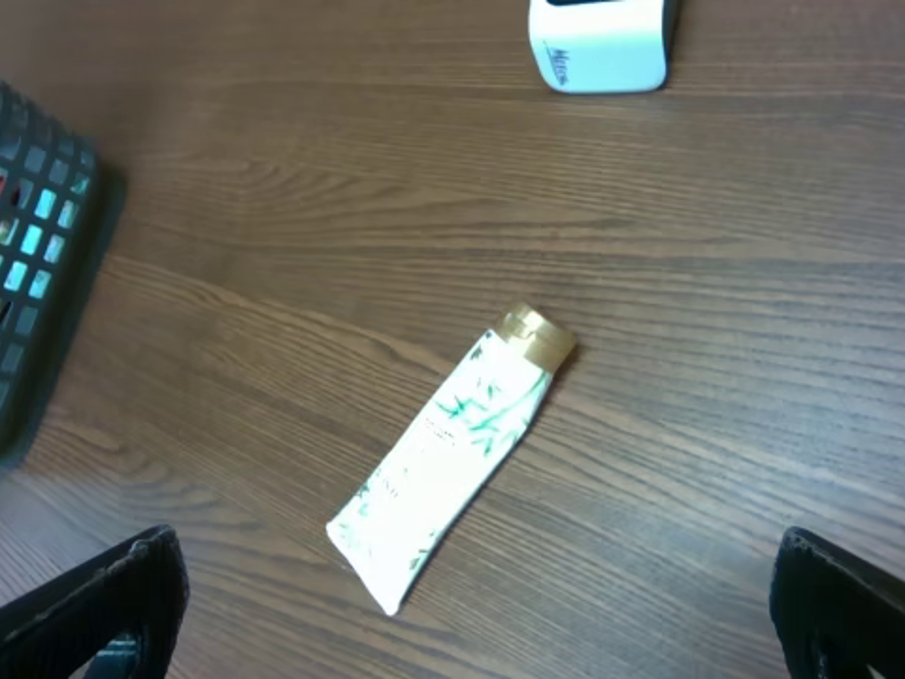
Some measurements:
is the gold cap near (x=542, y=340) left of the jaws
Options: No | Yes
No
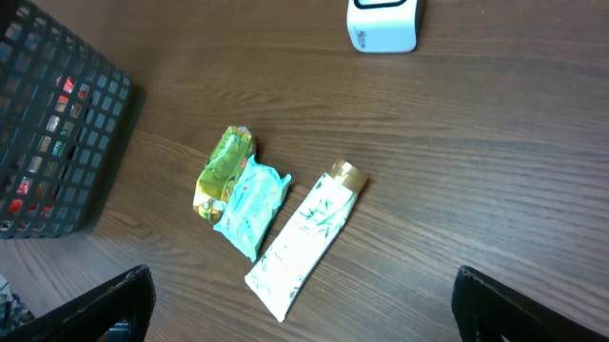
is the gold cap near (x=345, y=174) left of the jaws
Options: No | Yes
No
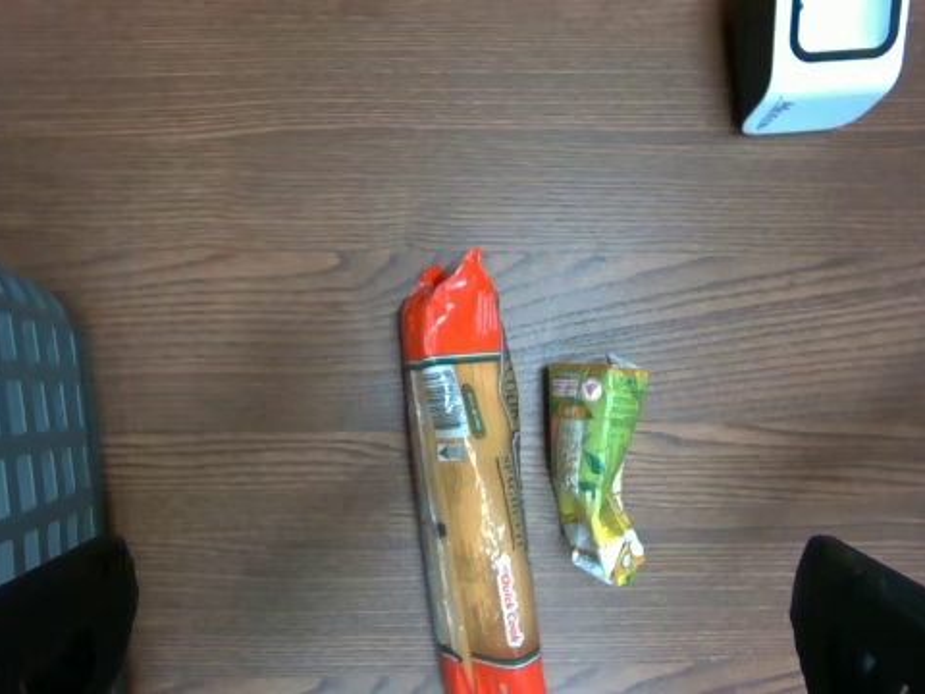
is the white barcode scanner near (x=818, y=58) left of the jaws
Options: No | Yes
No
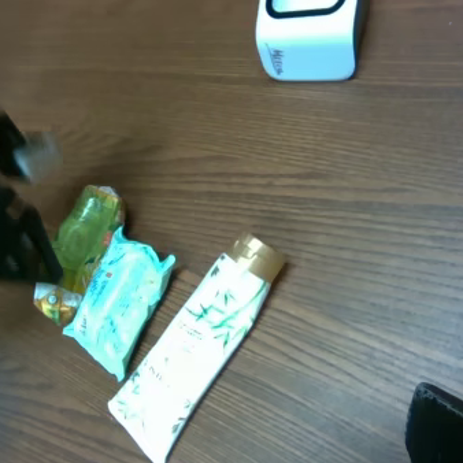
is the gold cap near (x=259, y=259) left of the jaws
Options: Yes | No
No
